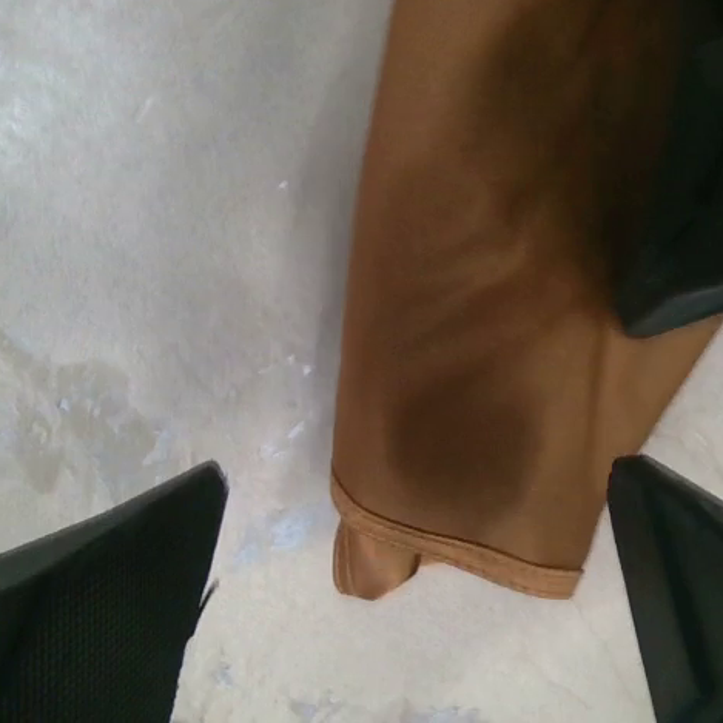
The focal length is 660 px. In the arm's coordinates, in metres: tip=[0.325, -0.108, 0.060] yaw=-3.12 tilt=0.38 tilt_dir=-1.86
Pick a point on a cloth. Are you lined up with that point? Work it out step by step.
Cloth: pixel (498, 387)
Going straight down, the gripper lands at: (421, 429)
Error right in the picture ≈ 0.020 m
Error up in the picture ≈ 0.008 m
Picture right, in the arm's axes = (cos(yaw), sin(yaw)) = (cos(-3.12), sin(-3.12)) = (-1.000, -0.022)
Picture up, in the arm's axes = (-sin(yaw), cos(yaw)) = (0.022, -1.000)
Move = error right * picture right + error up * picture up = 0.020 * (-1.000, -0.022) + 0.008 * (0.022, -1.000) = (-0.020, -0.008) m
New position = tip + move = (0.325, -0.108) + (-0.020, -0.008) = (0.305, -0.116) m
Distance to move = sqrt((-0.020)^2 + (-0.008)^2) = 0.022 m
Lined up (within 0.02 m)? 0.022 >= 0.02, so no
